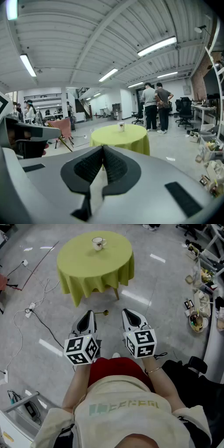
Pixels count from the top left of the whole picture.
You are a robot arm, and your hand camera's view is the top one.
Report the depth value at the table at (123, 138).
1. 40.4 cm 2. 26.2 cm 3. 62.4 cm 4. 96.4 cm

3.

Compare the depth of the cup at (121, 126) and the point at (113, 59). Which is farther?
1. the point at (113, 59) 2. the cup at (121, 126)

1.

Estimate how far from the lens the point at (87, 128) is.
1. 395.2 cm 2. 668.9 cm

1.

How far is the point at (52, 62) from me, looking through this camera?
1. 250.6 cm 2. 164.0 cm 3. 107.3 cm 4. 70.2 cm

2.

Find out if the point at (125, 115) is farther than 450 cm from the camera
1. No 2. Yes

2.

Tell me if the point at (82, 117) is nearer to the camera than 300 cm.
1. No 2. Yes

1.

